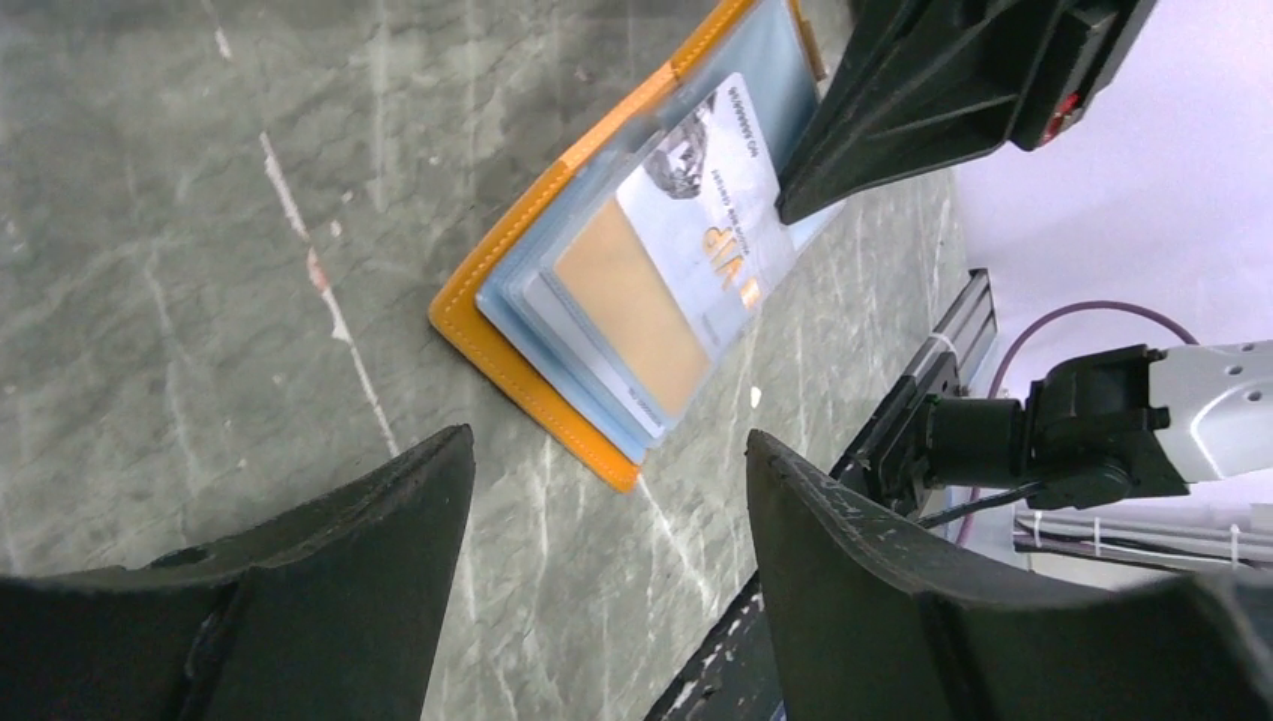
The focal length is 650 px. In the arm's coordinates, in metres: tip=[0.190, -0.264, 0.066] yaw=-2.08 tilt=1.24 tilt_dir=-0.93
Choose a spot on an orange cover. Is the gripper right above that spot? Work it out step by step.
Orange cover: at (457, 319)
Going straight down, the gripper lands at: (464, 443)
Offset right in the image ≈ -0.012 m
Offset up in the image ≈ 0.033 m
Image right, in the arm's axes = (cos(yaw), sin(yaw)) = (cos(-2.08), sin(-2.08)) = (-0.487, -0.873)
Image up, in the arm's axes = (-sin(yaw), cos(yaw)) = (0.873, -0.487)
Move = offset right × image right + offset up × image up = -0.012 × (-0.487, -0.873) + 0.033 × (0.873, -0.487) = (0.035, -0.006) m
Goal = tip + move = (0.190, -0.264) + (0.035, -0.006) = (0.225, -0.270) m
Length of the move = √(0.035² + (-0.006)²) = 0.036 m
Lined up (within 0.02 m)? 0.036 ≥ 0.02, so no
